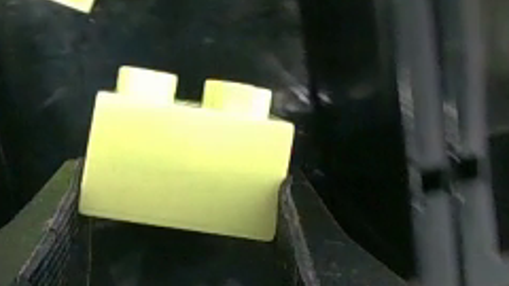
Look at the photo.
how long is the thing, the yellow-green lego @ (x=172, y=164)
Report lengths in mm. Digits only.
31
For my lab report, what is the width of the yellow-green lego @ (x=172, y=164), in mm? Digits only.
20
